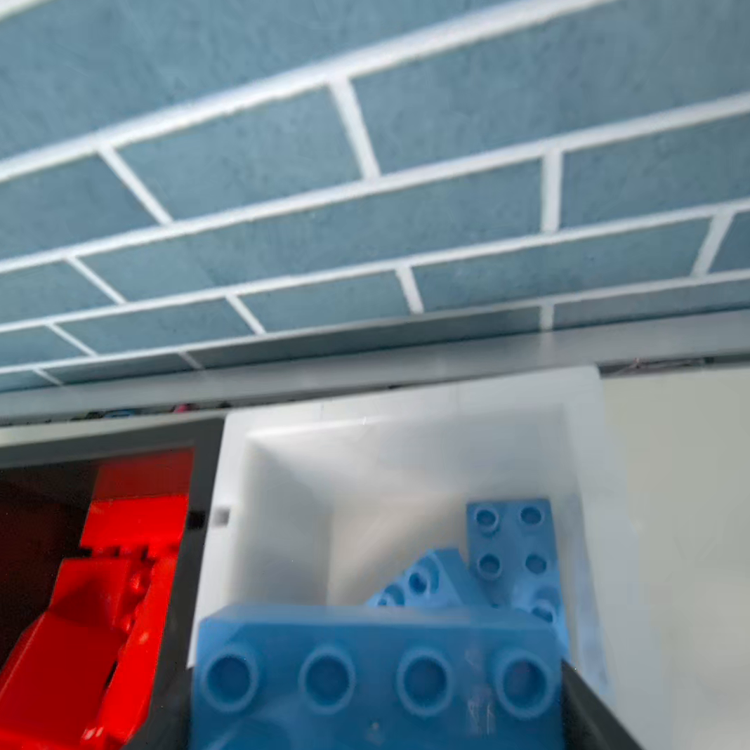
[INFO] the light blue brick at pixel column 377, row 706 from gripper fingertips (millimeters): 28
